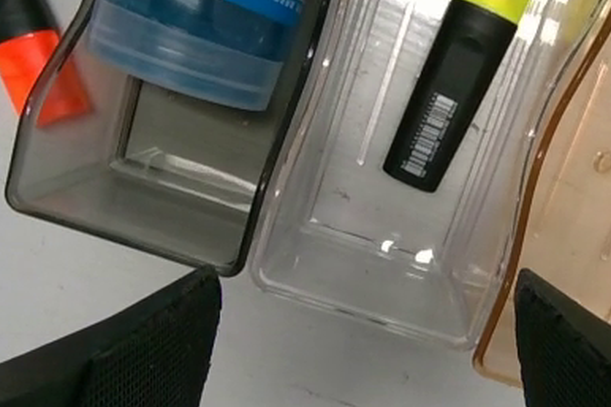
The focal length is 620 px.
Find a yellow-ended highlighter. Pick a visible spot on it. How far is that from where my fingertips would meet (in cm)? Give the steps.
Where the fingertips would meet: pixel (365, 283), depth ≈ 14.9 cm
Yellow-ended highlighter: pixel (483, 13), depth ≈ 22.7 cm
Ahead = object depth − fingertip depth = 22.7 − 14.9 = 7.8 cm
Right of the fingertips ≈ 4.0 cm
Down from the fingertips ≈ -9.0 cm
Total distance = √(ahead² + right² + down²) = √(7.8² + 4.0² + (-9.0)²) = 12.6 cm
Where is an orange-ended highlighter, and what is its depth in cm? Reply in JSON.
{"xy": [13, 15], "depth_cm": 23.2}
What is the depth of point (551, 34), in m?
0.25
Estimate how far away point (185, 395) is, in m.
0.13
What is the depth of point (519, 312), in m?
0.14
